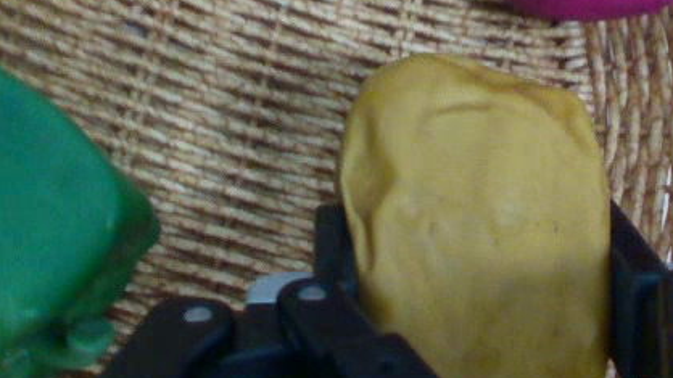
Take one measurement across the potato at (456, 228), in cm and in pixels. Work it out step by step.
Real size ≈ 4.5 cm
Endpoints: (349, 226), (608, 231)
Size in the image = sqrt((608 - 349)^2 + (231 - 226)^2) = 259 px
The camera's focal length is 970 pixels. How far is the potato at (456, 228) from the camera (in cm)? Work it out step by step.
Distance from the camera = focal length * real size / size in the image = 970 * 4.5 / 259 = 16.9 cm
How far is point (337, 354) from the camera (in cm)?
12.1
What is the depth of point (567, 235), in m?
0.169
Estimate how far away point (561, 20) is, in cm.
24.1
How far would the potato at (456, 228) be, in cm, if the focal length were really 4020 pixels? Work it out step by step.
Distance from the camera = focal length * real size / size in the image = 4020 * 4.5 / 259 = 69.8 cm
